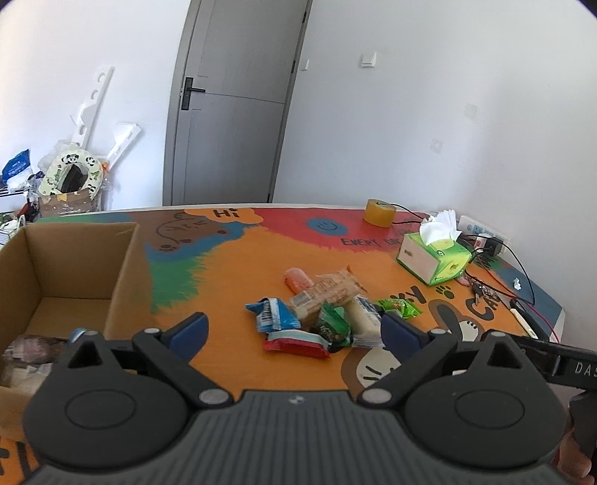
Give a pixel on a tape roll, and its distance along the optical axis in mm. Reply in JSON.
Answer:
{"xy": [380, 212], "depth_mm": 673}

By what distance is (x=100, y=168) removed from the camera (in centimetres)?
124.5

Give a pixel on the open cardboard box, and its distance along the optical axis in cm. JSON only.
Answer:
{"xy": [67, 276], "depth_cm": 23.5}

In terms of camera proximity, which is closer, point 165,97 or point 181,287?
point 181,287

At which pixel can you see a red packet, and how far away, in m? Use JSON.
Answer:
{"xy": [296, 343], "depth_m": 0.273}

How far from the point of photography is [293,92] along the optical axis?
1.84 metres

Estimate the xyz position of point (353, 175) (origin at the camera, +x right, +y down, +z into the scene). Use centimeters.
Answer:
(29.1, -37.4, 136.8)

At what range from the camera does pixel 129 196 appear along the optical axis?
168.3cm

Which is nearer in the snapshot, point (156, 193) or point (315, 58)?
point (315, 58)

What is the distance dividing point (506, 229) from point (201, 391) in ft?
3.12

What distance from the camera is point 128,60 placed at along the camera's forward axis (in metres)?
1.23

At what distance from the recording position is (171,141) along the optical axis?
5.415ft

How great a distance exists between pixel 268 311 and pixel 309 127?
164.1 cm

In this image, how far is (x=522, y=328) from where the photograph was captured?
380 millimetres

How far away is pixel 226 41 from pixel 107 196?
1.35 metres

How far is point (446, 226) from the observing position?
48.5 cm

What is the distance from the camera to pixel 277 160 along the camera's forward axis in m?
2.10

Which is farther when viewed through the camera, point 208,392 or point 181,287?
point 181,287

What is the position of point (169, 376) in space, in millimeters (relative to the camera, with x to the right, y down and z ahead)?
(-35, 36, 66)

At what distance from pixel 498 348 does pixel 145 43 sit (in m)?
2.05
